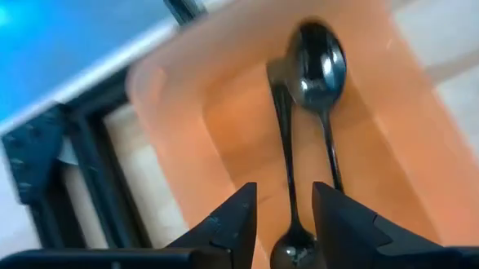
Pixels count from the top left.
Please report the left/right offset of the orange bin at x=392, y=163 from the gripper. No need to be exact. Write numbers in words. Right by eight centimetres
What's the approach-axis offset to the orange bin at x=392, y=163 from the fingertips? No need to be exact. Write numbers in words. Six centimetres
